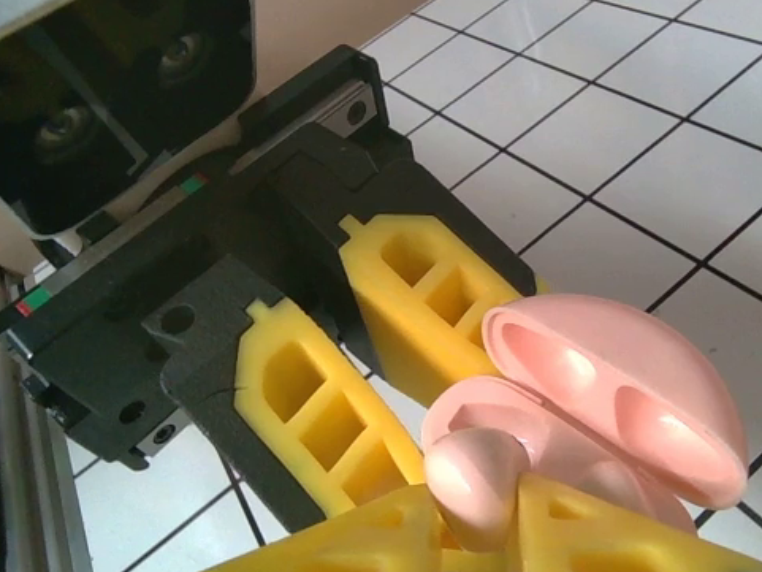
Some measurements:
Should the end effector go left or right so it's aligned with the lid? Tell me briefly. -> Hmm, right.
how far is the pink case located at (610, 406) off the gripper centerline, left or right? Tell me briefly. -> About 22 mm to the right.
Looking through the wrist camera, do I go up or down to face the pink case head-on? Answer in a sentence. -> Move the hand up.
